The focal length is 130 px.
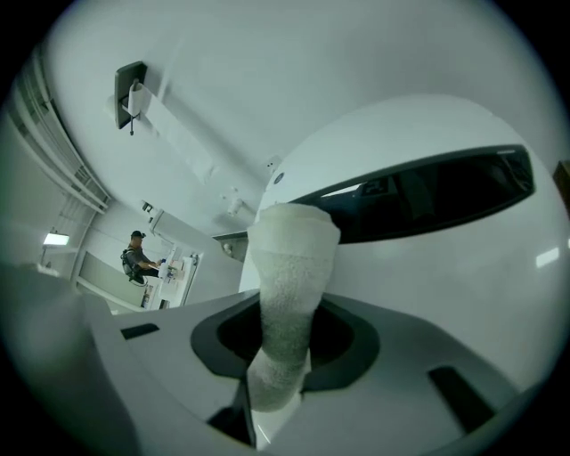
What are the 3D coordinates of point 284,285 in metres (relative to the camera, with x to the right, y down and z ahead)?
(-0.001, 0.034, 0.072)

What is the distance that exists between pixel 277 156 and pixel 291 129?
0.357ft

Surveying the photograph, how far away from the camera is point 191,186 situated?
2.348 feet

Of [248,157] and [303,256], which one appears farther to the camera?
[248,157]

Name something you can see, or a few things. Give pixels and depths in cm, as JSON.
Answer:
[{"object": "cloth", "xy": [289, 266], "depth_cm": 7.2}]

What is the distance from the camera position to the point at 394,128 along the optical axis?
0.097m

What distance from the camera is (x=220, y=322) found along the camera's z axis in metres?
0.052

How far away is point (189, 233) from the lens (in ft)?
2.181

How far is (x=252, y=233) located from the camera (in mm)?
82

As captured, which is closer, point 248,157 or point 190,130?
point 190,130

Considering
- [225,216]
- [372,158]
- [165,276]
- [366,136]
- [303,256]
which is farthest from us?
[225,216]

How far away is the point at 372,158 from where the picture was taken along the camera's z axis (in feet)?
0.326

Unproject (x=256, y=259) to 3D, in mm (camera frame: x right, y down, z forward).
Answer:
(-17, 21, 79)

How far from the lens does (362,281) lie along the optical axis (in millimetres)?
91

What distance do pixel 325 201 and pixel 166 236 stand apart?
0.812 meters

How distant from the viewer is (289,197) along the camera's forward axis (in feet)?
0.510

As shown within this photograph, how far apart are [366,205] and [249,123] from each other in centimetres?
40.2
